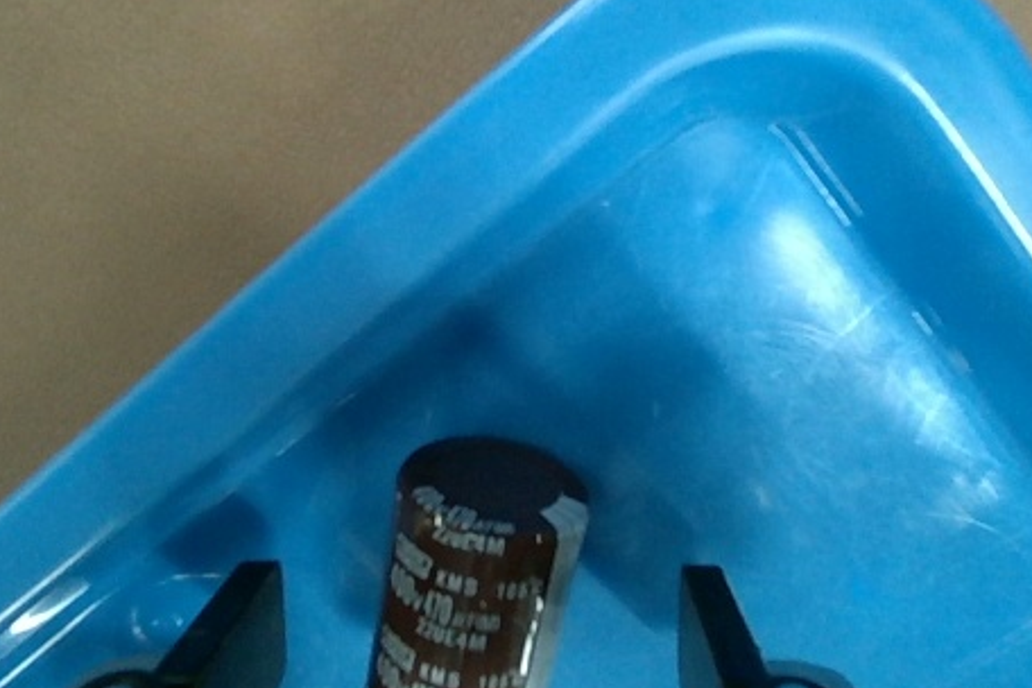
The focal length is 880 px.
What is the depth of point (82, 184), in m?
0.138
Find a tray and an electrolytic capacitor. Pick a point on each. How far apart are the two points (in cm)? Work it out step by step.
Tray: pixel (770, 247), depth ≈ 13.8 cm
Electrolytic capacitor: pixel (489, 526), depth ≈ 12.3 cm
Offset in the image plane ≈ 5.9 cm
Depth offset = 13.8 - 12.3 = 1.5 cm
Distance = √(offset in the image plane² + depth offset²) = √(5.9² + 1.5²) = 6.1 cm
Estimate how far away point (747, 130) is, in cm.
13.2
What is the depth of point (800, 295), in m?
0.140
